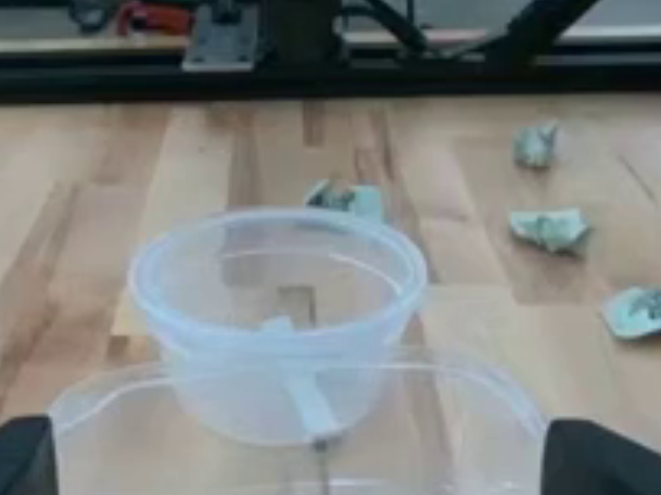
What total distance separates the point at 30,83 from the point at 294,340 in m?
0.42

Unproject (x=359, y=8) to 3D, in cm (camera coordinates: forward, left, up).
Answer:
(76.9, -1.9, 17.1)

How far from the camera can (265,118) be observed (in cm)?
64.7

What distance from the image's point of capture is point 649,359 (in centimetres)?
41.8

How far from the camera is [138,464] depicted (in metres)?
0.34

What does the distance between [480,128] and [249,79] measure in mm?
157

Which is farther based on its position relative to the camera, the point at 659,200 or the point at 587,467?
the point at 659,200

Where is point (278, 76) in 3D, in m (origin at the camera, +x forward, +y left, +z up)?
(0.699, 0.036, 0.112)

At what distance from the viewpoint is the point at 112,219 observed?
51.9 cm

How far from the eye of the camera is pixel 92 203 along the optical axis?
1.754 feet

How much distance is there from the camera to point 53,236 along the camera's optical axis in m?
0.50

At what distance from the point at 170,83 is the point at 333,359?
1.304 ft

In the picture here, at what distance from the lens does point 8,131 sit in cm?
62.3

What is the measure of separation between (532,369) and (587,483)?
0.31 m

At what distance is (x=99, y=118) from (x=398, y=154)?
18.7 centimetres

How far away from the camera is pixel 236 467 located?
13.43 inches

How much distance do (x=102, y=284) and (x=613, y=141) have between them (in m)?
0.32

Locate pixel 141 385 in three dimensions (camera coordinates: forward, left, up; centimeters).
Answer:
(38.3, 7.0, -5.1)

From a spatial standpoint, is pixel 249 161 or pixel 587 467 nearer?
pixel 587 467

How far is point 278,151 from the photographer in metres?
0.60
